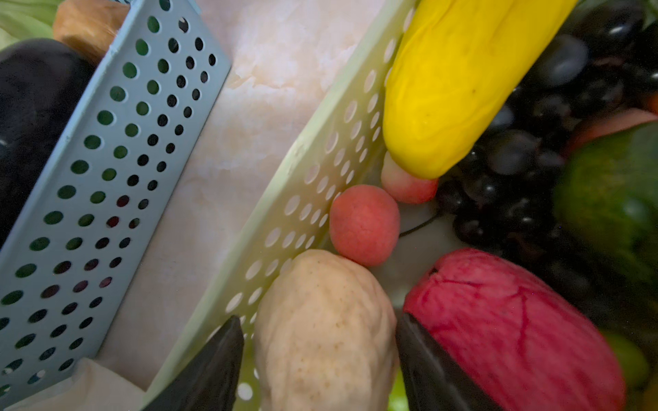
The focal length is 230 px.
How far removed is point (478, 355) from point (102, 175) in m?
0.208

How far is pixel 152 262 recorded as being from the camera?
0.628 ft

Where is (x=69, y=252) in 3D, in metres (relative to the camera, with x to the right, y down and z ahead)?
(-0.153, 0.034, 0.140)

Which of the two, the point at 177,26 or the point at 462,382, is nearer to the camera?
the point at 462,382

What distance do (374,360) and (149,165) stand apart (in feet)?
0.600

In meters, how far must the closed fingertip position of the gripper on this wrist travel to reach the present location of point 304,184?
0.055

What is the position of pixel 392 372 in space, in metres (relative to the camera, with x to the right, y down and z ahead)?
(0.028, 0.064, 0.088)

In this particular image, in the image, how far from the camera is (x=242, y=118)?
196 mm

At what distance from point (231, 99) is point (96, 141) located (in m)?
0.099

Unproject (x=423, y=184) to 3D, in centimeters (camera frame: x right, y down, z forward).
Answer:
(5.4, -0.5, 12.0)

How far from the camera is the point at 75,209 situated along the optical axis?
135mm

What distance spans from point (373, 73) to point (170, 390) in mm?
121

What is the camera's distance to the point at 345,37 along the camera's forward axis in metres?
0.187

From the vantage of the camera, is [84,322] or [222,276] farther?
[84,322]

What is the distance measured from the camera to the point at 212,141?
19.9 cm

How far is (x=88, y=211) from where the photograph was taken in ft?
0.465

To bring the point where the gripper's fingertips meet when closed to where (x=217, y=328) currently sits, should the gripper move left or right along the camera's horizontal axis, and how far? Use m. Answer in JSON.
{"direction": "left", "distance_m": 0.040}

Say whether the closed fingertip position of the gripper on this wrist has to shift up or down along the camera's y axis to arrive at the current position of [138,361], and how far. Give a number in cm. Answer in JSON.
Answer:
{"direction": "down", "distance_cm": 7.1}

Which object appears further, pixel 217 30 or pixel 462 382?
pixel 217 30

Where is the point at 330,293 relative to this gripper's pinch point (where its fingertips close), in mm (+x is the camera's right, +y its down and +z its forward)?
(5, -16, -9)

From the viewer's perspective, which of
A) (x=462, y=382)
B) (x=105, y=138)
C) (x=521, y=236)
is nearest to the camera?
(x=462, y=382)

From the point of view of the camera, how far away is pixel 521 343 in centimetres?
7.4

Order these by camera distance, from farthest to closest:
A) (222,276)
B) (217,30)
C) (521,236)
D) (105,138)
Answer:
(217,30)
(105,138)
(521,236)
(222,276)

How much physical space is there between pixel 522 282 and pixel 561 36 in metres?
0.091

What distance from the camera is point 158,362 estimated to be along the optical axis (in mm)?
175

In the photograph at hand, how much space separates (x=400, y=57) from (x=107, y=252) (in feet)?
0.705

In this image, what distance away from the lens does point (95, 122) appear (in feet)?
0.420
